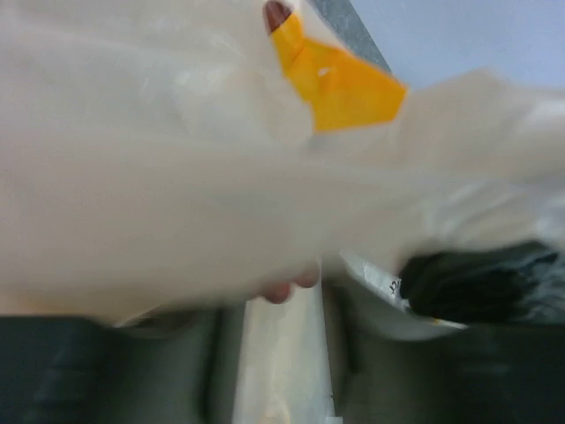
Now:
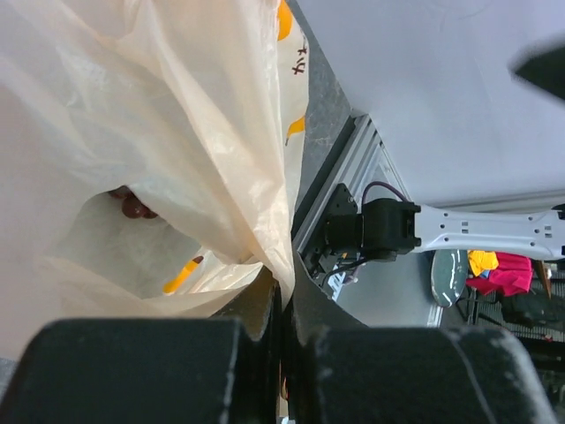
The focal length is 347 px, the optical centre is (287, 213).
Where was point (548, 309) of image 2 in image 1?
out of view
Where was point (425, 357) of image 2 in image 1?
on the gripper
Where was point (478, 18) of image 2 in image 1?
out of view
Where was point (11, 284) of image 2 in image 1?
out of view
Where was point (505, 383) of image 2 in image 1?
on the gripper
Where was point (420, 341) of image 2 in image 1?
on the gripper
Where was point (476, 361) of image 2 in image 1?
on the gripper
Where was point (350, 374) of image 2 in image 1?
on the gripper
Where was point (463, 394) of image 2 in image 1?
on the gripper
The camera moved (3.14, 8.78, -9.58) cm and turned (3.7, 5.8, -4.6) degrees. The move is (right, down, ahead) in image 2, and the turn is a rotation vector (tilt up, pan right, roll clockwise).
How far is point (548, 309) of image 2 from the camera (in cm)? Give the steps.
Same point in image 1: out of view, so can't triangulate
Estimated depth ≈ 288.7 cm
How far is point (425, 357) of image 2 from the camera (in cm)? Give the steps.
Same point in image 1: it moves with the camera, so can't triangulate
Estimated depth ≈ 3.2 cm
